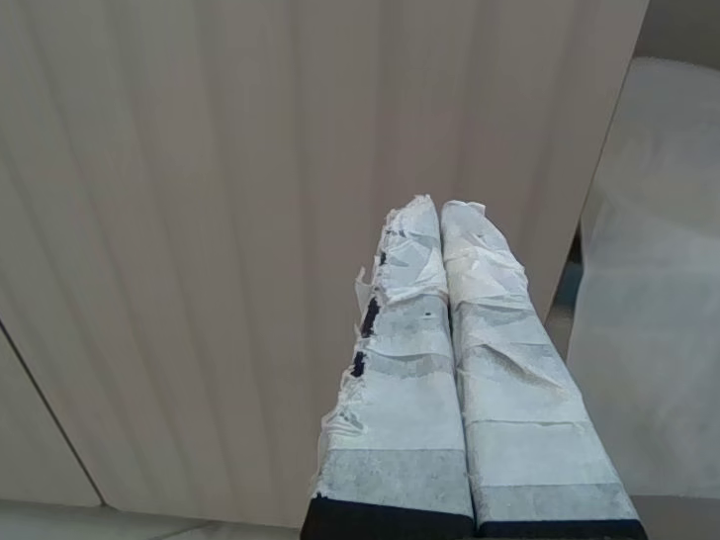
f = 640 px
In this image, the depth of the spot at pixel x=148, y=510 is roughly 69.6 cm.
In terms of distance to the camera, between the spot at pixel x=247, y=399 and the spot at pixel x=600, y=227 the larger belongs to the spot at pixel x=247, y=399.
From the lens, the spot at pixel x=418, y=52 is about 30.8 cm away.
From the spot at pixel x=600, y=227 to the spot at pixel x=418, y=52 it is 20.9 cm.
